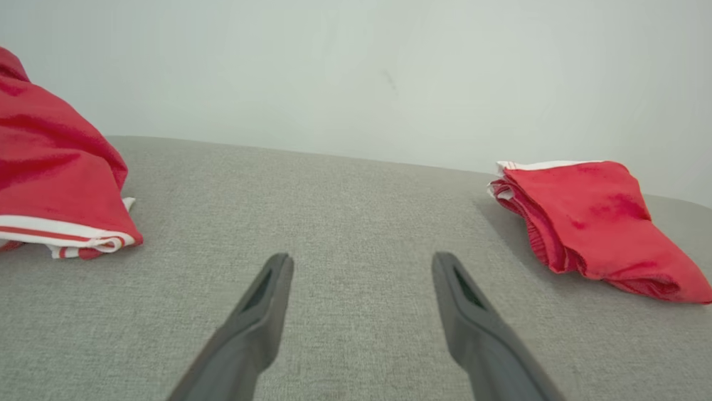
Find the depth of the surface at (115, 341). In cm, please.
Relative to the camera, the surface at (115, 341) sits at a depth of 18.2 cm.
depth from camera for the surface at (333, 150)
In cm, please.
From the lens, the surface at (333, 150) is about 65.5 cm away.
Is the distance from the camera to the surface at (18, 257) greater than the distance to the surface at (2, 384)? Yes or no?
yes
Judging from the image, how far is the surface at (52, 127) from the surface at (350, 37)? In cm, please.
The surface at (52, 127) and the surface at (350, 37) sit about 43.7 cm from each other.
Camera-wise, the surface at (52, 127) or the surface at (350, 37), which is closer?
Looking at the surface at (52, 127) and the surface at (350, 37), what sits nearer the lens is the surface at (52, 127).
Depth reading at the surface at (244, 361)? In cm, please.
The estimated depth of the surface at (244, 361) from the camera is 6.8 cm.
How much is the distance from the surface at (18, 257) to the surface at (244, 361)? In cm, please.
As the crow flies, the surface at (18, 257) to the surface at (244, 361) is 25.6 cm.
